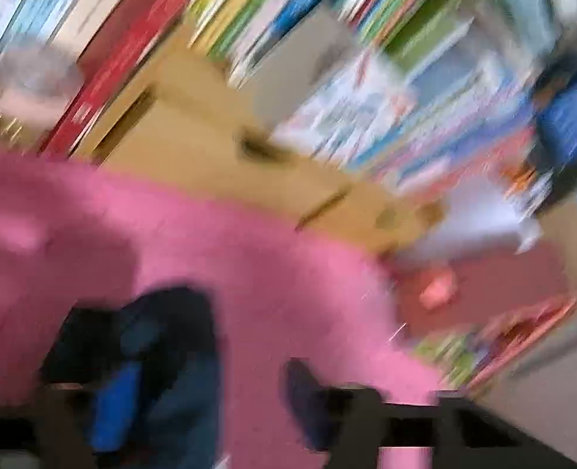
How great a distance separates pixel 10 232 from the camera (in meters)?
0.193

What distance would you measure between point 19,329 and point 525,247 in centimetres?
57.6

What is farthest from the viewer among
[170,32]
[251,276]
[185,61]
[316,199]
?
[316,199]

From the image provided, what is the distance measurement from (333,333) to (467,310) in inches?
8.52

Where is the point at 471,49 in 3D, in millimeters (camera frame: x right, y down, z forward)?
(180, -174, 371)

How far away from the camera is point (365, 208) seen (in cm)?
46.9

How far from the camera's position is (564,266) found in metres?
0.488

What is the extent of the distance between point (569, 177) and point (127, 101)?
0.681 metres

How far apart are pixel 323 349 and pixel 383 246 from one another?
0.767ft

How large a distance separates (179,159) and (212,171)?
32 millimetres

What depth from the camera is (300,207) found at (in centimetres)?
41.5

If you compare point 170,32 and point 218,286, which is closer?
point 170,32

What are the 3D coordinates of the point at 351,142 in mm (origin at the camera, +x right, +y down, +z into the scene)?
(54, -77, 365)

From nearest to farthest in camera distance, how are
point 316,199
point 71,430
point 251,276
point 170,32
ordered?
point 71,430 → point 170,32 → point 251,276 → point 316,199

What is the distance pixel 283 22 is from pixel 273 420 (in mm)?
284

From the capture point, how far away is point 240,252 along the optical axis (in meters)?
0.348

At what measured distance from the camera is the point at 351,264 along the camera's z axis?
1.674 feet

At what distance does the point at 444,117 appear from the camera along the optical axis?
423mm

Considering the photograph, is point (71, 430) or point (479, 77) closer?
point (71, 430)

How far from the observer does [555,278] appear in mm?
484

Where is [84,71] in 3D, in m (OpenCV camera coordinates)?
(-0.111, -0.095, 0.219)

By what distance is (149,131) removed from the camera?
25.7cm

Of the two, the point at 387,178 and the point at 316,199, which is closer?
the point at 316,199
